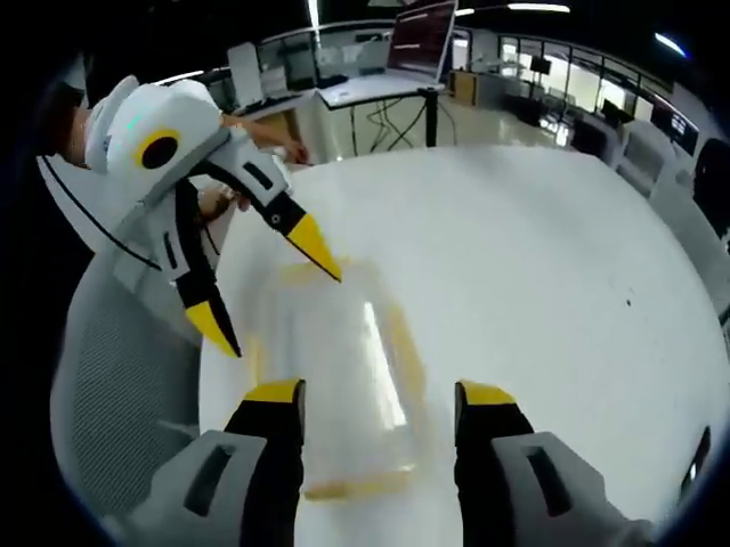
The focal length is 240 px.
Question: How far does the camera sit from the spot at (391, 403)? Say it as you would aloud.
Answer: seven inches

Question: For the log: distance between the spot at (540, 174) and the spot at (318, 303)? Say it as you would aloud.
Answer: twenty-one inches

Question: At what distance from the camera does the spot at (318, 303) appear? Say it as you would aloud.
Answer: ten inches

